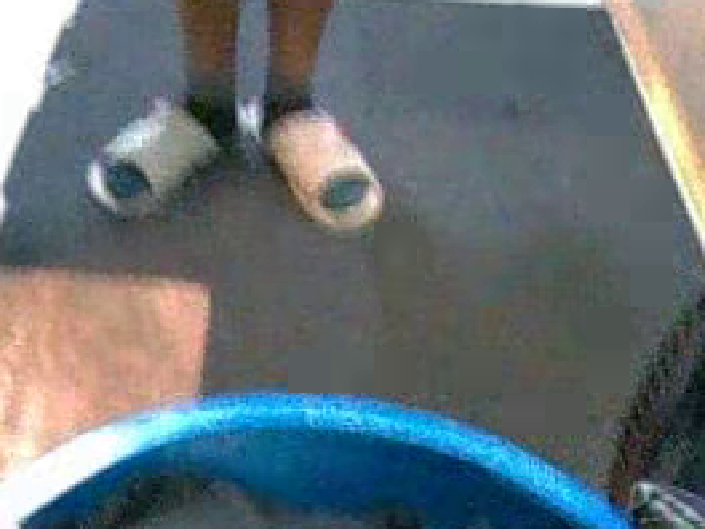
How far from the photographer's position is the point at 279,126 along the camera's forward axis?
1.436 meters

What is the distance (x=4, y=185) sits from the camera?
1.350 meters

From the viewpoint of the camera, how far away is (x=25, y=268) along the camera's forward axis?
123.1cm

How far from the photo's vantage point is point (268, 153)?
1469 millimetres

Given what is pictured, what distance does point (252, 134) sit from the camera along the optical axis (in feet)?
4.897

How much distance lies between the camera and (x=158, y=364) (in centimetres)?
113.5

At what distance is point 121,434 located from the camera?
426 mm

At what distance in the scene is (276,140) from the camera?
143.3cm

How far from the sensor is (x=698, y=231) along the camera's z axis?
1.428 meters
